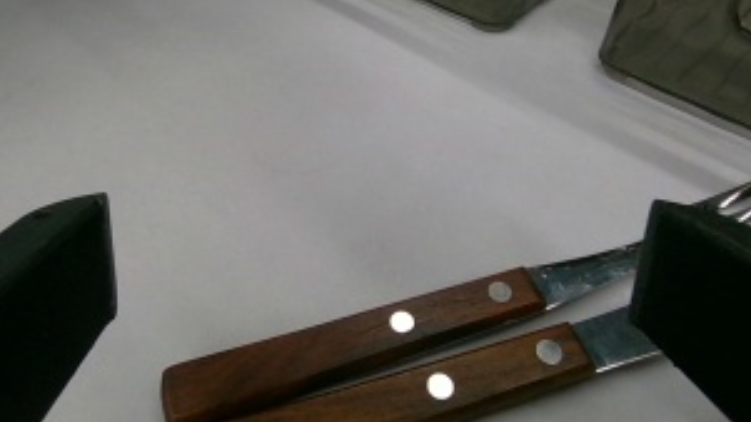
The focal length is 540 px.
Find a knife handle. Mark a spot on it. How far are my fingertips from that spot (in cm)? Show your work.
Where the fingertips would meet: pixel (358, 204), depth ≈ 11.2 cm
Knife handle: pixel (223, 385), depth ≈ 12.7 cm
Ahead = object depth - fingertip depth = 12.7 - 11.2 = 1.5 cm
Right of the fingertips ≈ -3.1 cm
Down from the fingertips ≈ 4.4 cm
Total distance = √(ahead² + right² + down²) = √(1.5² + (-3.1)² + 4.4²) = 5.6 cm
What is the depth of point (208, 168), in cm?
19.0
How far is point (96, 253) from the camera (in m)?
0.082
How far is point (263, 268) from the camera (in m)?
0.161
